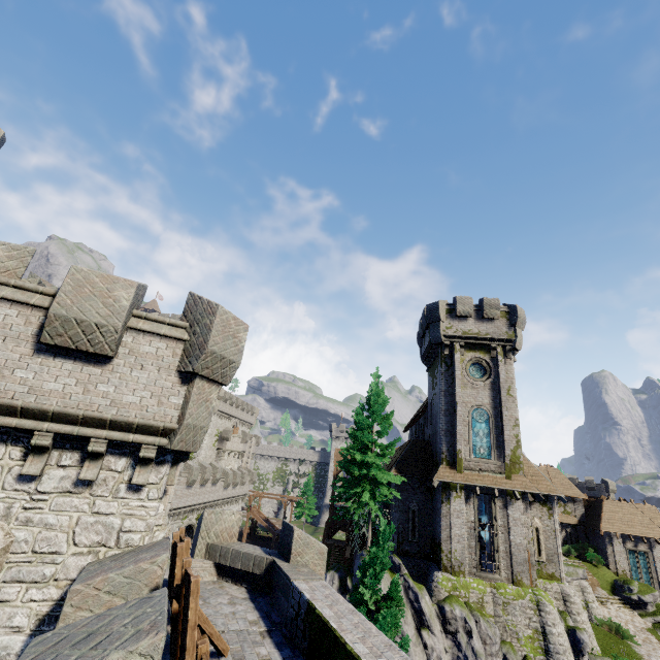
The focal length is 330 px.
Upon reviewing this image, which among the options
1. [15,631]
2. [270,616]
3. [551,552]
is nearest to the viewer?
[15,631]

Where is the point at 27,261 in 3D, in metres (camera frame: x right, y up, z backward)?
(-7.08, 1.60, -7.72)

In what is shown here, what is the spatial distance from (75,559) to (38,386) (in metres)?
3.61

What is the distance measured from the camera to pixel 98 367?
7434 millimetres

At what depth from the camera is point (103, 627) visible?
3.93 m

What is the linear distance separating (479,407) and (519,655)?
14522 mm

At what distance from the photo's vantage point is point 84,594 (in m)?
5.53

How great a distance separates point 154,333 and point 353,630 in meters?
7.69

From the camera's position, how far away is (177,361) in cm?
814

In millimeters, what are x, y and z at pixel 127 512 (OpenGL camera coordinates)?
(-4462, -4007, -7266)

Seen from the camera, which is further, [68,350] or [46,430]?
[68,350]

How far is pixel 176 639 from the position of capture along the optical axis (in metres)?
5.20

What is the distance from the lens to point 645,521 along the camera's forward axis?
121 feet

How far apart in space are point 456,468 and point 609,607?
22653 millimetres

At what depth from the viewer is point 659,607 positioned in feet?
96.9

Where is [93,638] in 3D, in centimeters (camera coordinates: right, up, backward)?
(-268, -349, -373)

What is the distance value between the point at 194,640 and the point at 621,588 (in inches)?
1795

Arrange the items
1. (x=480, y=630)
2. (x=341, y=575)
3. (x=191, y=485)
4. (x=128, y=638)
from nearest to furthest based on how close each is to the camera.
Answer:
(x=128, y=638) → (x=480, y=630) → (x=341, y=575) → (x=191, y=485)

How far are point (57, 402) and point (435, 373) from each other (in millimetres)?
26853

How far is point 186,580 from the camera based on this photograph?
17.2 feet

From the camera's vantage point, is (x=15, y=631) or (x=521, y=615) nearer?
(x=15, y=631)

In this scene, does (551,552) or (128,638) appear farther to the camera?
(551,552)

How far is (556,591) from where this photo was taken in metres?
23.0
